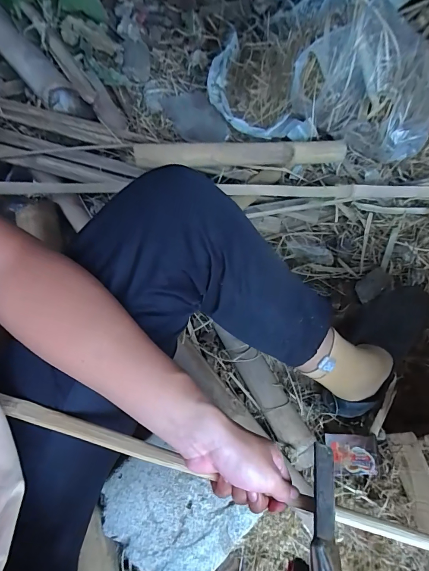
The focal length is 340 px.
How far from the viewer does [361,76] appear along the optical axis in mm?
691

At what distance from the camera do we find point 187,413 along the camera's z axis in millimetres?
285

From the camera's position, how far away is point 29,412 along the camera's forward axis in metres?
0.331

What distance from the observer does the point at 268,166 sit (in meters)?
0.760

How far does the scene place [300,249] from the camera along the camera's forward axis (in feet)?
2.329

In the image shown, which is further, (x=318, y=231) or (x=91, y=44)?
(x=91, y=44)

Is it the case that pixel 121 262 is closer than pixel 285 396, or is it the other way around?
pixel 121 262

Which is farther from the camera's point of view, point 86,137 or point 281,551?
point 86,137

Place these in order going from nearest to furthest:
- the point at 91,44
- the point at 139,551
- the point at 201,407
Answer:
the point at 201,407
the point at 139,551
the point at 91,44

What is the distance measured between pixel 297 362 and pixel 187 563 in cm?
31.1

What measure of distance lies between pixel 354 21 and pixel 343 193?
292mm

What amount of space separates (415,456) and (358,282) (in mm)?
352

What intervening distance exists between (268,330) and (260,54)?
814mm

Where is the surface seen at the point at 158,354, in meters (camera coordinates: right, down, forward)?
(-0.051, 0.065, 0.305)

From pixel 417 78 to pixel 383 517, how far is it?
2.687ft

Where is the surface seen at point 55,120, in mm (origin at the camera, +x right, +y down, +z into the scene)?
(-321, -327, 761)

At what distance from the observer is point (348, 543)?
0.477 meters

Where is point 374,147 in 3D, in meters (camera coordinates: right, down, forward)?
(0.345, -0.290, 0.754)

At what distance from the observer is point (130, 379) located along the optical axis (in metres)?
0.291

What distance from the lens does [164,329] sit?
1.232 feet

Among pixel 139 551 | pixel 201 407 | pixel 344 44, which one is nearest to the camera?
pixel 201 407

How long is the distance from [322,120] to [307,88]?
0.068 m

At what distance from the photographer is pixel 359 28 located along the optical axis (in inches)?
25.69
